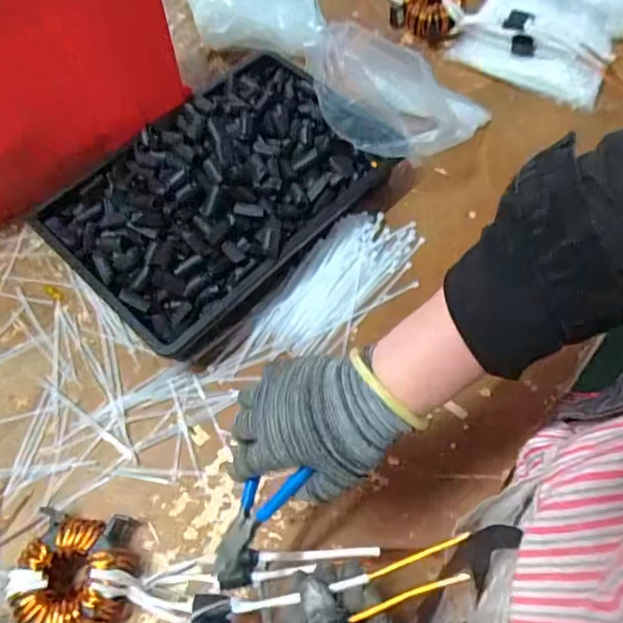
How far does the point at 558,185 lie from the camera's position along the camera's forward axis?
310 mm

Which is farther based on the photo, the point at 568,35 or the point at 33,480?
the point at 568,35

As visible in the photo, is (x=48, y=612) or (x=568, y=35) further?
(x=568, y=35)

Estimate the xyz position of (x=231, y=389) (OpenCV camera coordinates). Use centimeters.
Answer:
(-8.1, 8.0, 55.9)

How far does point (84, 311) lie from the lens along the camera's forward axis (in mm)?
600

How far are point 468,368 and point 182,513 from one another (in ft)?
1.04

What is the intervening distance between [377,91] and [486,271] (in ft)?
1.45

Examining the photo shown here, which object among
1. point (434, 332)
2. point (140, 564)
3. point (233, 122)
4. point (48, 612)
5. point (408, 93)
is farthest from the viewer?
point (408, 93)

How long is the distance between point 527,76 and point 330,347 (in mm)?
470

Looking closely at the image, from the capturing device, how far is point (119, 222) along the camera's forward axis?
0.56 m

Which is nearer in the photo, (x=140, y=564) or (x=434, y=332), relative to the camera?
(x=434, y=332)

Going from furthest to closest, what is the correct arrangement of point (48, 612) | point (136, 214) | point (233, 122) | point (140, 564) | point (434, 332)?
point (233, 122)
point (136, 214)
point (140, 564)
point (48, 612)
point (434, 332)

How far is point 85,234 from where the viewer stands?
57.0cm

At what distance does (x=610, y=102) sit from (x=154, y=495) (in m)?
0.73

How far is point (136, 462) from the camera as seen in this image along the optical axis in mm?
530

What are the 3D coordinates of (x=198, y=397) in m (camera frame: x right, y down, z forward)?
(-0.115, 0.087, 0.556)

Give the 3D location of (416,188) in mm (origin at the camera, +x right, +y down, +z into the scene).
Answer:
(129, -151, 668)

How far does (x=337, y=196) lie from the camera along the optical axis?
587mm

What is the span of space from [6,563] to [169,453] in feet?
0.53

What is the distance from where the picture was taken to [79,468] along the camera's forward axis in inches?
20.60

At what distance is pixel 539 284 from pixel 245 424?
0.22 meters

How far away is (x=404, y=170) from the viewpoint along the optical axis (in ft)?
2.21

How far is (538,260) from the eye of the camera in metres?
0.31
